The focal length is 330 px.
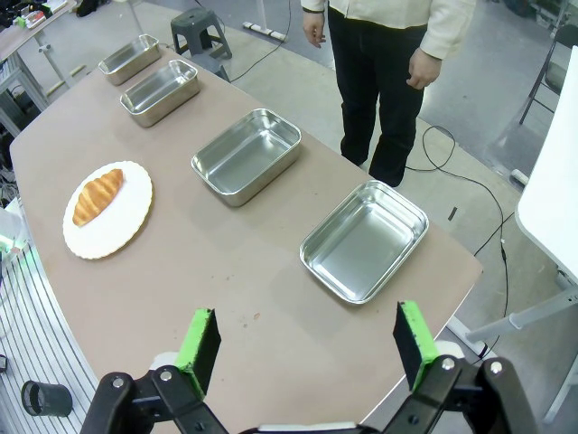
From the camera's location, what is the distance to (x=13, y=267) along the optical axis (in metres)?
0.733

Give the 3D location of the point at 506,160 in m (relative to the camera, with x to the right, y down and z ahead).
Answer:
(1.298, -0.377, 1.628)

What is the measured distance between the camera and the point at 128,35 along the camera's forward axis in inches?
104.58

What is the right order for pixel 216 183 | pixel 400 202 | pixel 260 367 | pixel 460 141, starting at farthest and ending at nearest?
pixel 460 141
pixel 216 183
pixel 400 202
pixel 260 367

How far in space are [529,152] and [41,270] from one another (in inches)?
97.45

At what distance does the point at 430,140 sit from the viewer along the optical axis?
5.699 feet

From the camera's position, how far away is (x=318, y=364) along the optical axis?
44.1 cm

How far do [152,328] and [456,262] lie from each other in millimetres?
517

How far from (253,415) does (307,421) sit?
3.08 inches

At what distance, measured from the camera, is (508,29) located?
233.0 cm

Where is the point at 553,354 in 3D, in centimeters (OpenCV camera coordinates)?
(127.2, 63.3, 110.4)

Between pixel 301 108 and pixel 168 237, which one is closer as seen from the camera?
pixel 168 237

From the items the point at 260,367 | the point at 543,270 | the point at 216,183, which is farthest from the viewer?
the point at 543,270

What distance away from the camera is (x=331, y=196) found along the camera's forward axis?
569 mm

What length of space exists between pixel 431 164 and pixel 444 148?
0.159 meters

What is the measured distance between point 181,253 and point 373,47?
0.763m

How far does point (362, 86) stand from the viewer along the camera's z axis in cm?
111.5

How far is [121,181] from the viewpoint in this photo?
1.996ft

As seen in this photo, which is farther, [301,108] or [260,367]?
[301,108]

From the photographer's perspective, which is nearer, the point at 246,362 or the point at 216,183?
the point at 246,362

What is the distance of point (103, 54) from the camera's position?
2.541m

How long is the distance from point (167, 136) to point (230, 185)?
0.219 metres

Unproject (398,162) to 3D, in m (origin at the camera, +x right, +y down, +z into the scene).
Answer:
(0.470, -0.263, 1.336)
